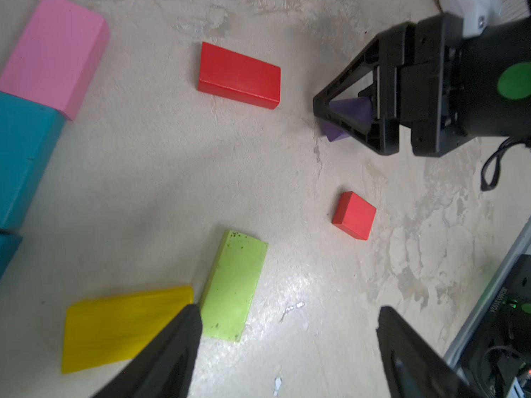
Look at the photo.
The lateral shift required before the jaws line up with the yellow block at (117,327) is 9.2 centimeters left.
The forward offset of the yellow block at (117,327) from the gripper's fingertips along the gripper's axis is 1.7 centimeters.
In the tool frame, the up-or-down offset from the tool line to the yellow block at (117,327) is 3.1 centimeters down.
